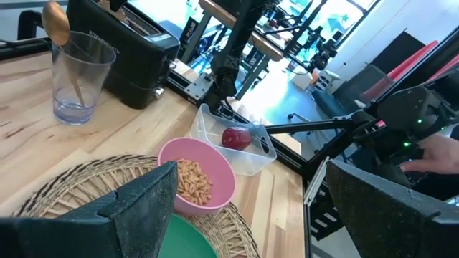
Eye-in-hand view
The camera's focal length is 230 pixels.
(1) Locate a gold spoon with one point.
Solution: x=57, y=22
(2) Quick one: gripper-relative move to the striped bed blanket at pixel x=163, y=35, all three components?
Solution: not in this picture
